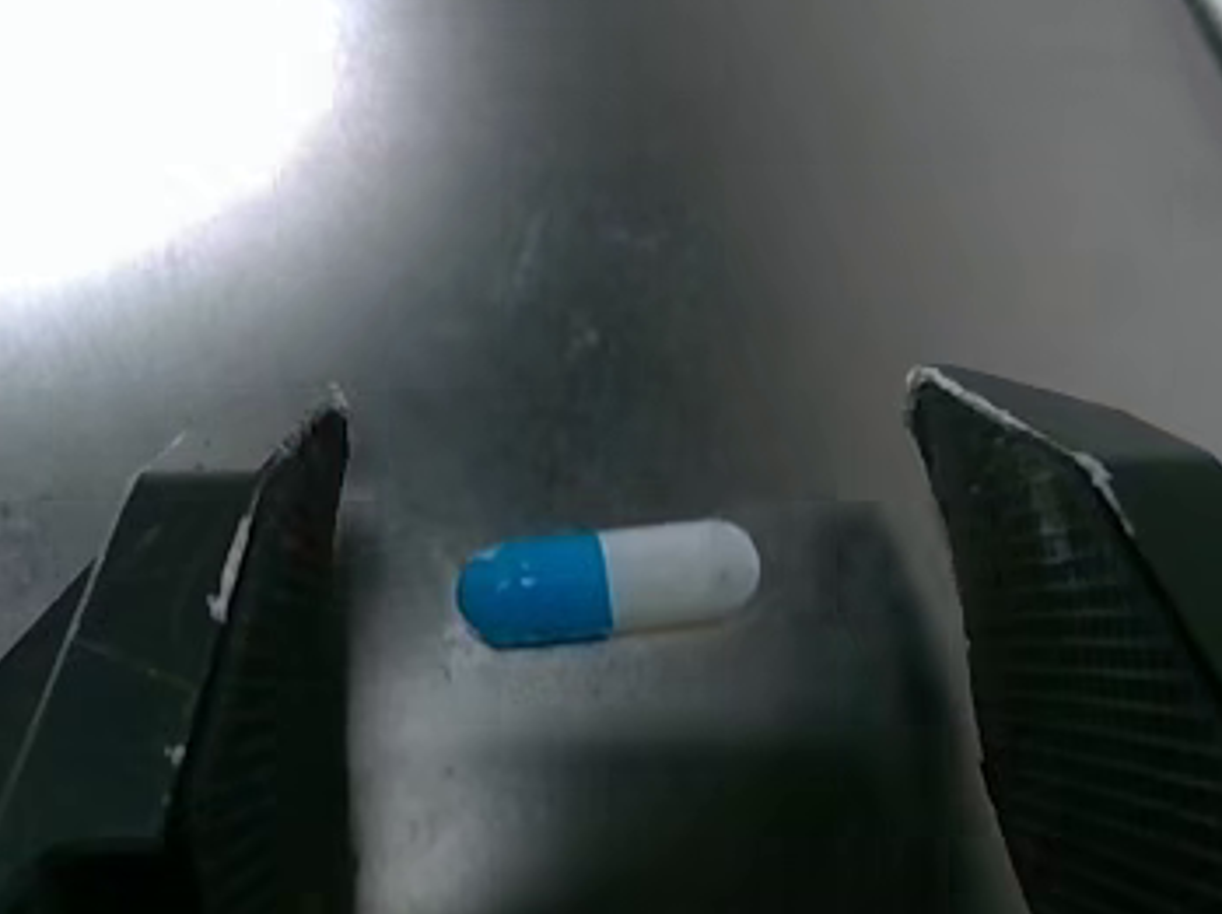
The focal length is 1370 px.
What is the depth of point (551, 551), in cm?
10.2
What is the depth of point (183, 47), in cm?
12.8
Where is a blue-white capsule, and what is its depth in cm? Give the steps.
Location: (582, 586)
Endpoints: (460, 599), (756, 568)
Apparent size = √((756 − 460)² + (599 − 568)²) = 298 px
Real size ≈ 2.3 cm
Depth = focal length × real size ÷ apparent size = 1370 × 2.3 ÷ 298 = 10.6 cm
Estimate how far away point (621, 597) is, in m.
0.102
